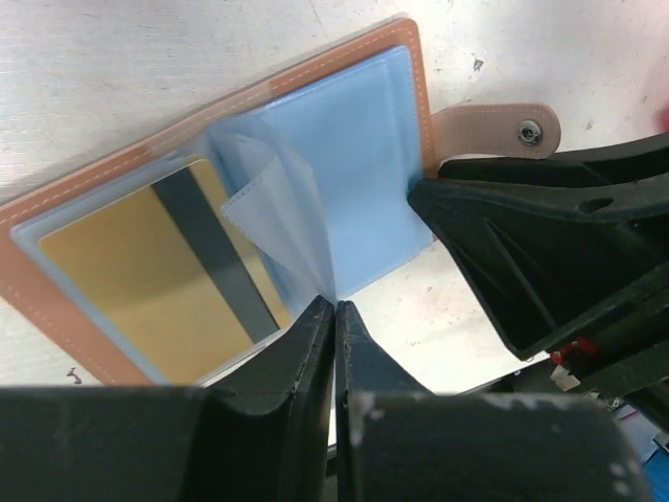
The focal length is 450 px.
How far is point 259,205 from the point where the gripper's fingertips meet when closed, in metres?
0.042

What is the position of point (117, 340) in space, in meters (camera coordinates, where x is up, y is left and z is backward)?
(-0.032, 0.077, -0.162)

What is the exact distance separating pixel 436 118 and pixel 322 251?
8.6 cm

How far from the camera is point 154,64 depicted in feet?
0.438

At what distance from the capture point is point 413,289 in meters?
0.239

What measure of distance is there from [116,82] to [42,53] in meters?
0.018

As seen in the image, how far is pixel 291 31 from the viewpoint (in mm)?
146

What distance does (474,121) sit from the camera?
18.4 cm

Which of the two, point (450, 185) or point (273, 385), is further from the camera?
point (450, 185)

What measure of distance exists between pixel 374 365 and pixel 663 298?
0.279ft

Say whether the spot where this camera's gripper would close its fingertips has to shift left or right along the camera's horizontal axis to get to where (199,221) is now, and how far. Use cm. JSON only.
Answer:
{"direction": "left", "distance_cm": 4.5}

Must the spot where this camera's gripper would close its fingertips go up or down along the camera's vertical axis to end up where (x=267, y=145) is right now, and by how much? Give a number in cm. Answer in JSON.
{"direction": "up", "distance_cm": 5.1}

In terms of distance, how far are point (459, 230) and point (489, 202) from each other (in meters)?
0.022

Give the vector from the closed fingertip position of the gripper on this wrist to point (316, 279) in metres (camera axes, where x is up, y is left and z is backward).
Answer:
(0.009, 0.006, -0.001)

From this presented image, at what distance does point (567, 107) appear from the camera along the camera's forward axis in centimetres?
22.2

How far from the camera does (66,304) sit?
152 millimetres

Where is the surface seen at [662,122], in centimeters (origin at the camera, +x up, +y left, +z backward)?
(7.8, -20.0, -26.7)

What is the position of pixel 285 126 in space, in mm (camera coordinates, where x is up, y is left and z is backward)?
(42, 16, -152)

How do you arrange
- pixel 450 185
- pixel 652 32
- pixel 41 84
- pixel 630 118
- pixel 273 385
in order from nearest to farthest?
pixel 273 385 < pixel 41 84 < pixel 450 185 < pixel 652 32 < pixel 630 118

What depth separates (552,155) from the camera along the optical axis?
0.170 m

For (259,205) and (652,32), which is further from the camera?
(652,32)

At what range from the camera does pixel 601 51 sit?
0.213 m

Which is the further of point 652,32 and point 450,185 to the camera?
point 652,32

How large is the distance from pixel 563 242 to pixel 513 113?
0.191ft

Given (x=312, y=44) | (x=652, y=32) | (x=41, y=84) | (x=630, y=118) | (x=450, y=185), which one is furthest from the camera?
(x=630, y=118)

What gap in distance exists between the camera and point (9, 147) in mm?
128
